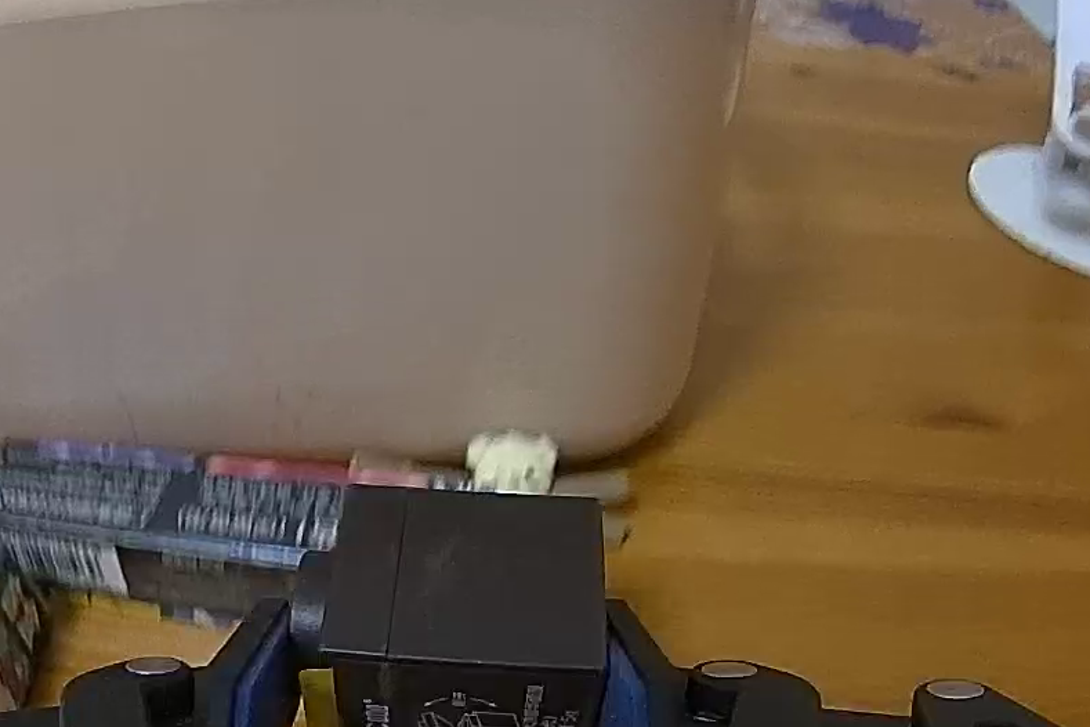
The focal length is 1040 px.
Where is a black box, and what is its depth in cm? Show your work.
Position in the image: (466, 635)
Edges: (319, 628), (606, 640)
Apparent size = √((606 − 319)² + (640 − 628)²) = 287 px
Actual size ≈ 3.4 cm
Depth = focal length × actual size / apparent size = 1040 × 3.4 / 287 = 12.3 cm
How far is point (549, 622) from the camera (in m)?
0.120
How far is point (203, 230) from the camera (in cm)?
18.2
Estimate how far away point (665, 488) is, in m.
0.222
